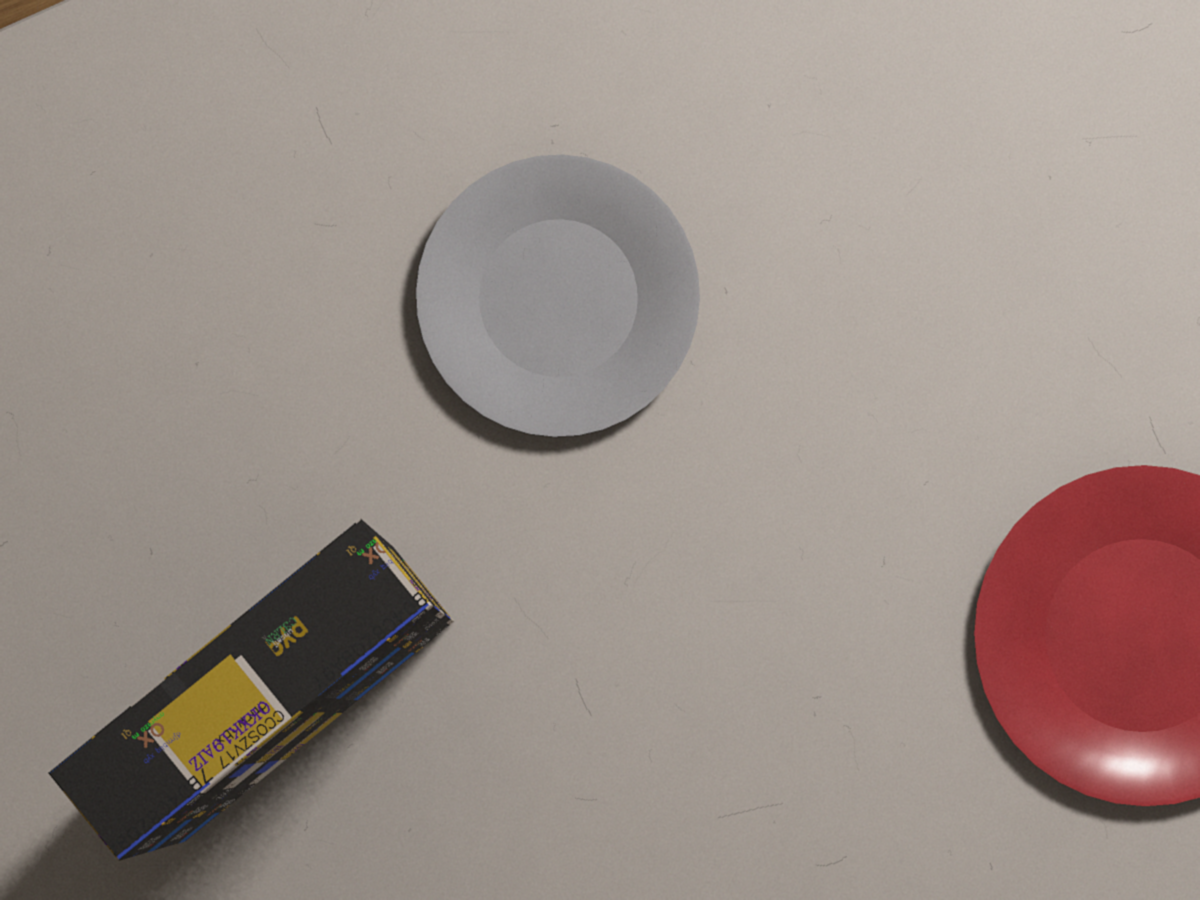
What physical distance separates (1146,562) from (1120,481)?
0.049 metres

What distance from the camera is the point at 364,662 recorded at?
1.784 m

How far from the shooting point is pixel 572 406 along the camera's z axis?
205.4 centimetres

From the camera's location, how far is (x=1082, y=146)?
6.820ft

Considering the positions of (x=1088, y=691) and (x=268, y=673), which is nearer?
(x=268, y=673)

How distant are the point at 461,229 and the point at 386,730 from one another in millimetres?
289

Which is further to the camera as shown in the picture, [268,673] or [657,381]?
[657,381]

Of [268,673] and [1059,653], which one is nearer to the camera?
[268,673]

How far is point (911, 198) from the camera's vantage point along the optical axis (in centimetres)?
207.6

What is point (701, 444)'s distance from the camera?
2.065 meters

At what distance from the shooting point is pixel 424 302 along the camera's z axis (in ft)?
6.736

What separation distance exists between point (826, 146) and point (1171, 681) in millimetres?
364

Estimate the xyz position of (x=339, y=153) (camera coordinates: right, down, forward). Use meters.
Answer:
(-0.150, -0.171, 2.078)

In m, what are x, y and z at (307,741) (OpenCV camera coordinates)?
(-0.166, 0.166, 2.050)

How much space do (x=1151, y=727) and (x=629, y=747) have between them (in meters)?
0.297

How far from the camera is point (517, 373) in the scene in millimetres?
2062

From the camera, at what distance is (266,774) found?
204.4 cm

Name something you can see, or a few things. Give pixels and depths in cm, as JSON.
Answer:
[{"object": "plate", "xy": [558, 295], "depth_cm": 206.8}]
